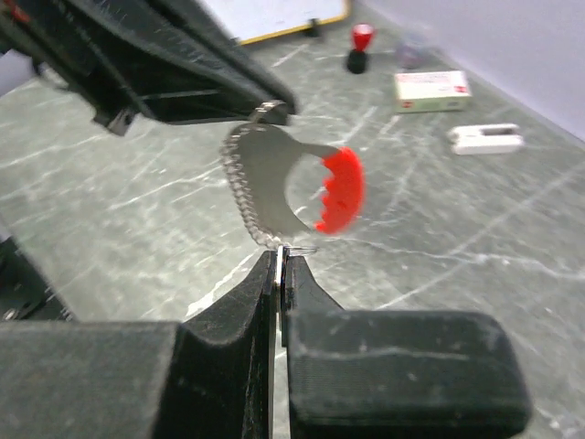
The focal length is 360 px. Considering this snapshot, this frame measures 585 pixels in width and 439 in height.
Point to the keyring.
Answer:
[263,174]

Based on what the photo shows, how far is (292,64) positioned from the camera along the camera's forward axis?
0.632 m

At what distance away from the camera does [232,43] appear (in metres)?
0.175

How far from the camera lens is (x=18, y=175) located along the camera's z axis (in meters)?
0.536

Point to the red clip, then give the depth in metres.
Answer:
(342, 187), 0.242 metres

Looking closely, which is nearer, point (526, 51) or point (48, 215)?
point (48, 215)

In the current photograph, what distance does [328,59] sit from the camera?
2.092 ft

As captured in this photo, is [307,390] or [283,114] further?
[283,114]

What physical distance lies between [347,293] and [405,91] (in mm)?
331

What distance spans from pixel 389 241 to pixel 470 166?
7.28 inches

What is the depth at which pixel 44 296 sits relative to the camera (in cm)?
45.8

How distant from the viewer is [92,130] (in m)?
0.570

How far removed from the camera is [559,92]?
56.1 centimetres

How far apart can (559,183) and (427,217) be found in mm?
221

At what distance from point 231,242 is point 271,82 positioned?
1.103 feet

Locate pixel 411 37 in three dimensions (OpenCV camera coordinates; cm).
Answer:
(18.9, -30.1, 60.0)

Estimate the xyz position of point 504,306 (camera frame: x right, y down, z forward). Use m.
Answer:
(0.267, 0.117, 0.465)

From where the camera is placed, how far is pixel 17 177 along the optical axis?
53.3 centimetres

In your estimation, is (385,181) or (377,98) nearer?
(385,181)
